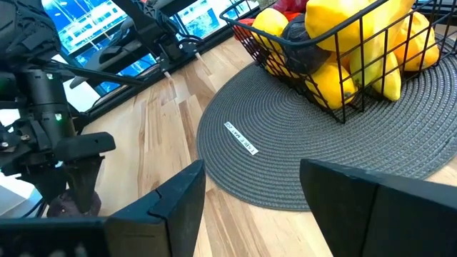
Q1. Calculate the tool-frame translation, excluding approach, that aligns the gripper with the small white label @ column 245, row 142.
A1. Right 0.005m / down 0.077m.

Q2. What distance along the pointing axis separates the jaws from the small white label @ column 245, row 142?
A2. Roughly 0.205m.

